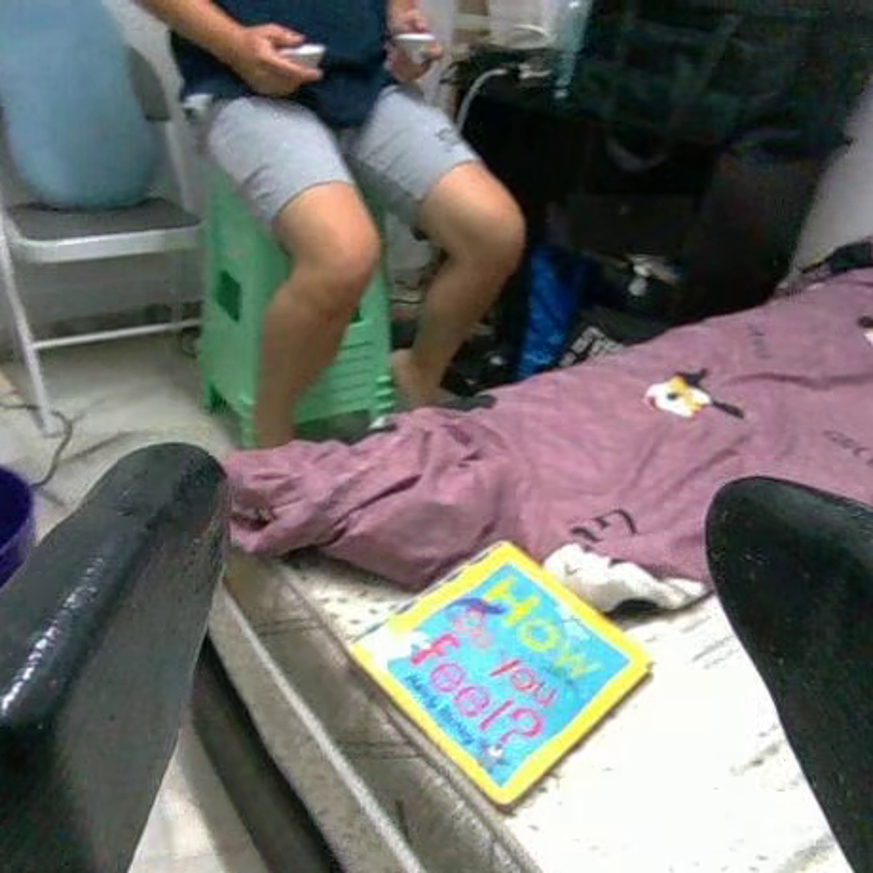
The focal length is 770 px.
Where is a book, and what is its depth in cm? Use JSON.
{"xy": [500, 663], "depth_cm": 59.1}
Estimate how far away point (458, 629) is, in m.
0.611
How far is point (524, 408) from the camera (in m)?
0.930
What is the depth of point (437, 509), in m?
0.662
